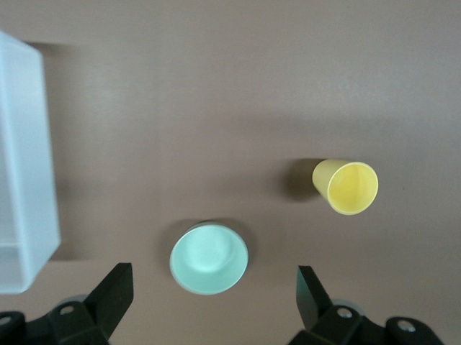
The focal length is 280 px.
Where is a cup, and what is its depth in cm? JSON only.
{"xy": [346, 186], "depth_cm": 44.1}
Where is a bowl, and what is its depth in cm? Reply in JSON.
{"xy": [209, 257], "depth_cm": 47.4}
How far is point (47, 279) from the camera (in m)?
0.45
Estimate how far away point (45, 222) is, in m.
0.40
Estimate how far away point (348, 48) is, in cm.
42.1
